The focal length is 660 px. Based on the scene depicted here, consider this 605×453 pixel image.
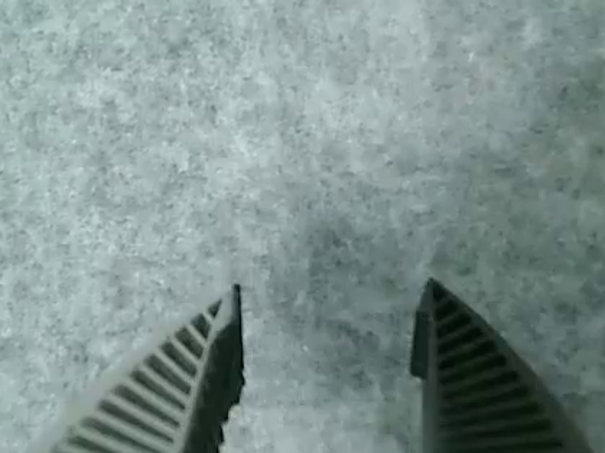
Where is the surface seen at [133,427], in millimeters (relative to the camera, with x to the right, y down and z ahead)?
(-23, 27, 89)

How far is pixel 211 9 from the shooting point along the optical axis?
139 millimetres

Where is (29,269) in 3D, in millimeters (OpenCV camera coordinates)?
(-58, 9, 141)

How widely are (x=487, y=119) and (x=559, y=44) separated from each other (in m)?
0.02

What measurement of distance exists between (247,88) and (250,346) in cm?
5.3

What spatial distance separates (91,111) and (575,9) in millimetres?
100

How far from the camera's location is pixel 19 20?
145 mm

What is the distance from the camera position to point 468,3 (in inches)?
5.13

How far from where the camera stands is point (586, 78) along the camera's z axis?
0.413ft

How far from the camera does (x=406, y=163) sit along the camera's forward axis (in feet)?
0.43

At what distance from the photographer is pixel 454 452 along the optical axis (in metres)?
0.09

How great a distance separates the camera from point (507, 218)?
12.6cm

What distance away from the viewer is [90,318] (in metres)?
0.14

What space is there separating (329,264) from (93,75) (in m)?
0.07

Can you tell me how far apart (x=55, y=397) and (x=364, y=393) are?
6.4 cm

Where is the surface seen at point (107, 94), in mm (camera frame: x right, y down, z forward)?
(-42, -28, 141)

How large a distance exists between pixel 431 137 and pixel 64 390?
9.1 cm

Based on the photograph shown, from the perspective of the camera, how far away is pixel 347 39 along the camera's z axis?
0.13 metres
